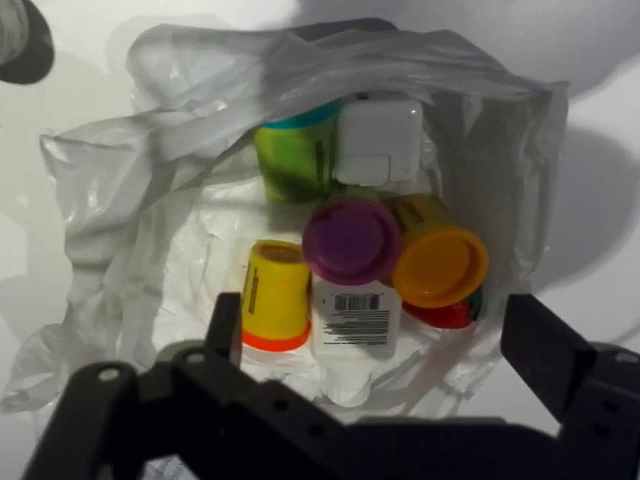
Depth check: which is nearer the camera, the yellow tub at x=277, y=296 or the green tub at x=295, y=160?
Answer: The green tub
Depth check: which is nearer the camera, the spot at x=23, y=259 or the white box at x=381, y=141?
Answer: The white box at x=381, y=141
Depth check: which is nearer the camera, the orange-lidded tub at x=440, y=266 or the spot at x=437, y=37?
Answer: The spot at x=437, y=37
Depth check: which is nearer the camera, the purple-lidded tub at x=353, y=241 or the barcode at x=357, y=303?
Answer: The purple-lidded tub
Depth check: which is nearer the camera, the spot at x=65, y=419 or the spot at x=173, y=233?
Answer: The spot at x=65, y=419
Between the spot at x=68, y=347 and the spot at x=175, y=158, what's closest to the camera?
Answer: The spot at x=175, y=158
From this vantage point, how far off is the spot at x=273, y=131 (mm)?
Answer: 231 millimeters
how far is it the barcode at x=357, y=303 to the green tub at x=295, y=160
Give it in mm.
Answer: 102 millimeters
